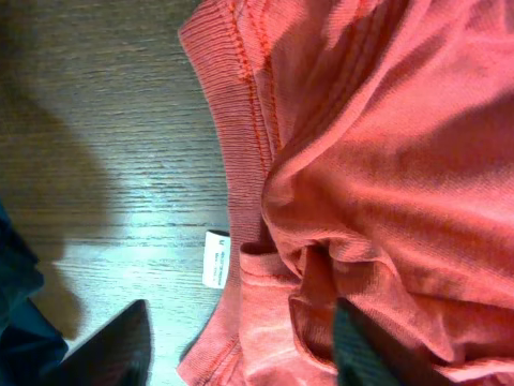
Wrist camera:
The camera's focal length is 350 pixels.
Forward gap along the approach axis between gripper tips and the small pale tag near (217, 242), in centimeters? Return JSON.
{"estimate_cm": 5.8}
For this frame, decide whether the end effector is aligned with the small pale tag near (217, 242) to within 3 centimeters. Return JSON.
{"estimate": true}
